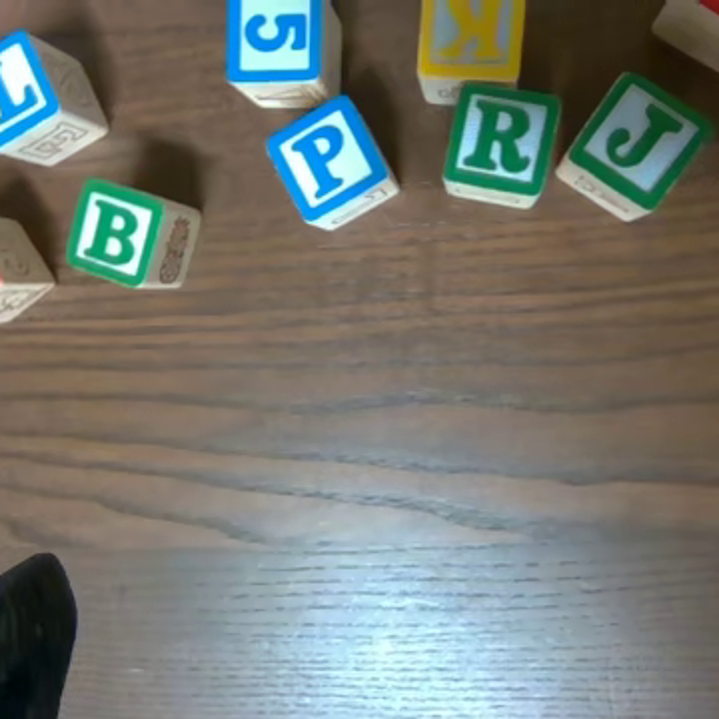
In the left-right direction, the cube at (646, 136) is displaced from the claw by 7.5 centimeters to the right.
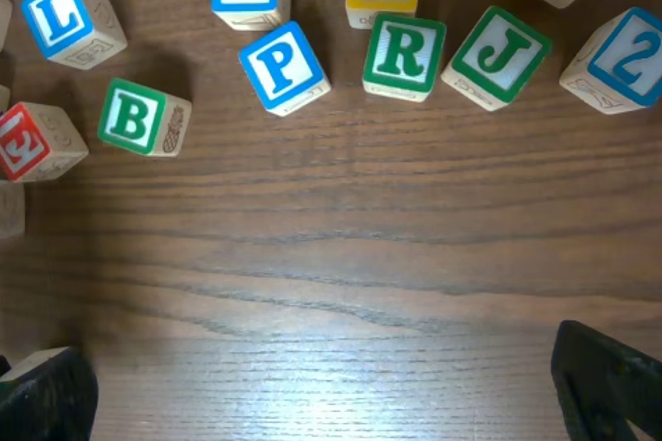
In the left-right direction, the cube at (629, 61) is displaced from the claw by 12.5 centimeters to the right.
